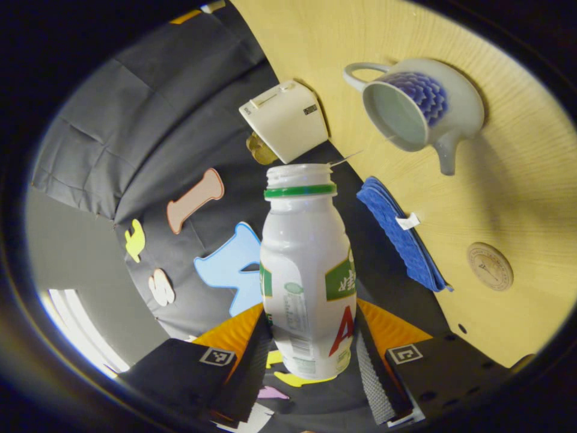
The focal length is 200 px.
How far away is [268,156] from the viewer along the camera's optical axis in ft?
1.67

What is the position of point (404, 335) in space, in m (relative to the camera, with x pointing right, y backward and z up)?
(0.061, -0.071, -0.074)

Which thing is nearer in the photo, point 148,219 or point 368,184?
point 368,184

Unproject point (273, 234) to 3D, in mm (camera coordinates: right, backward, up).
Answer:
(-8, -96, -10)

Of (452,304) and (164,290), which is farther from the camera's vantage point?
(164,290)

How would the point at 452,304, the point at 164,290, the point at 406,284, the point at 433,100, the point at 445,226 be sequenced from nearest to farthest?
the point at 433,100
the point at 445,226
the point at 452,304
the point at 406,284
the point at 164,290

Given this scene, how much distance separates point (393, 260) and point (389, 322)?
478mm

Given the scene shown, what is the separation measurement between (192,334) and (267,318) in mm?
913

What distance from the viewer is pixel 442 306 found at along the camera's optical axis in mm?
425

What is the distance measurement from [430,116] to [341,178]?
1.533 feet

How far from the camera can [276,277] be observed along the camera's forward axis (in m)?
0.10

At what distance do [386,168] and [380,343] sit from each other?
34.3 cm

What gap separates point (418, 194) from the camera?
0.27m

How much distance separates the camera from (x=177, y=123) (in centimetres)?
43.9

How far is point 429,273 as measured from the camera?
353 millimetres

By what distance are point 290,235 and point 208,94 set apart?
557 millimetres

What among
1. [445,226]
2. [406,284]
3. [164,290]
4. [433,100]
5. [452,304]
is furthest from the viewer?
[164,290]

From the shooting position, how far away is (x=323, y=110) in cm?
38.4

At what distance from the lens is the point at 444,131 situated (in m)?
0.08

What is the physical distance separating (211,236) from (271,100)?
1.575ft

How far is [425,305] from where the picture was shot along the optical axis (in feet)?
1.49

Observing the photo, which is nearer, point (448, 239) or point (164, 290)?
point (448, 239)

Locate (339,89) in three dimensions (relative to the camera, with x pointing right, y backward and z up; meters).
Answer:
(0.076, -0.244, 0.237)
